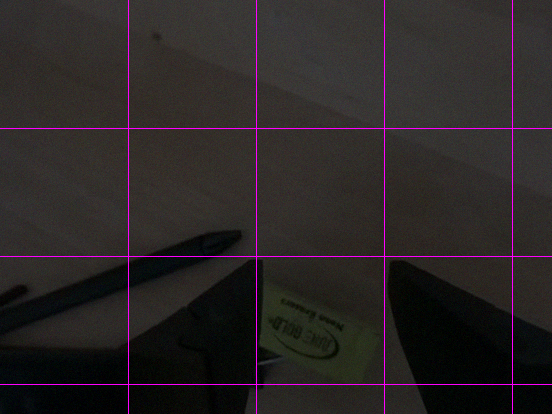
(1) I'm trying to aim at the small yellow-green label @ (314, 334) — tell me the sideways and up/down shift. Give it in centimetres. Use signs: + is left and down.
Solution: [0.2, 2.7]
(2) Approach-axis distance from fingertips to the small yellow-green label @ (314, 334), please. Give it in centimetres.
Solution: 0.6
